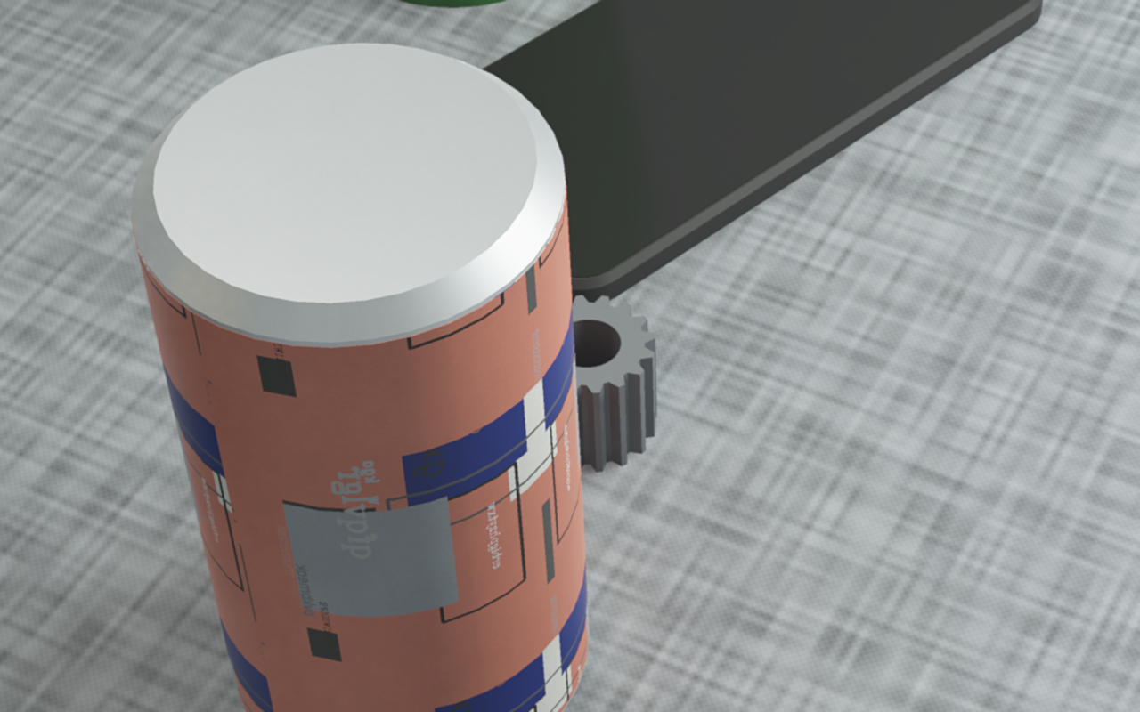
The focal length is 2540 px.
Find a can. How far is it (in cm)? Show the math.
Position in the image: (374, 380)
Endpoints: (169, 392), (574, 371)
Span in pixels = sqrt((574 - 169)^2 + (392 - 371)^2) = 406 px
Actual span ≈ 6.4 cm
Depth = focal length * actual span / span in pixels = 2540 * 6.4 / 406 = 40.0 cm
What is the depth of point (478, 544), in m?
0.41
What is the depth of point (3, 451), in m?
0.51
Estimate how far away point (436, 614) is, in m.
0.41
